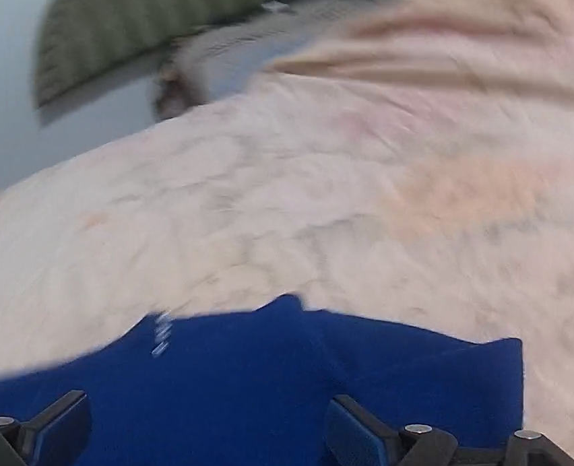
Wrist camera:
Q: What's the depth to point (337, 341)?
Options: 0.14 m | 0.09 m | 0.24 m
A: 0.24 m
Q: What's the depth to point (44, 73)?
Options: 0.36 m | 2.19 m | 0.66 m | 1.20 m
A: 1.20 m
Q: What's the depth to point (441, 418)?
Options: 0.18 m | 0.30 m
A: 0.18 m
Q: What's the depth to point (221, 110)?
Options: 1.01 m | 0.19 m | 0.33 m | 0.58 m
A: 0.58 m
